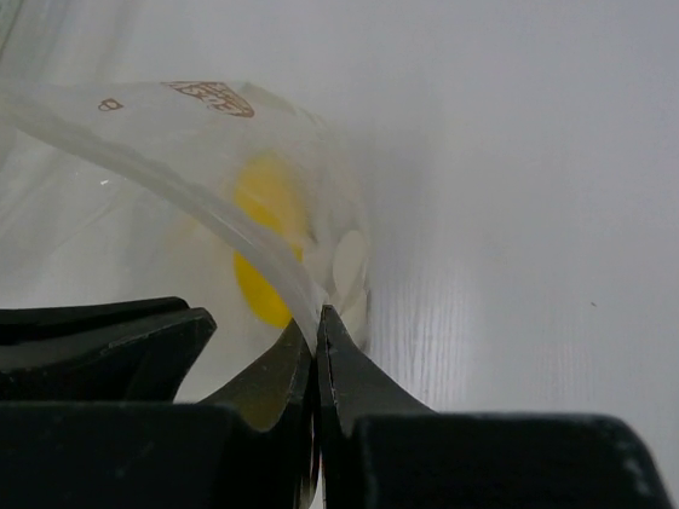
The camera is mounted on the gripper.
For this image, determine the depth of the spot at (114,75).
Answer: 14.3 in
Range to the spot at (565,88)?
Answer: 15.4 in
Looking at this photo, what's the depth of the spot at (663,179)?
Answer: 15.4 in
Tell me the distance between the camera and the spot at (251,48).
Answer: 14.7 in
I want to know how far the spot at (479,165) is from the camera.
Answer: 15.0 in
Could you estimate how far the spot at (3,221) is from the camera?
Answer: 13.5 in
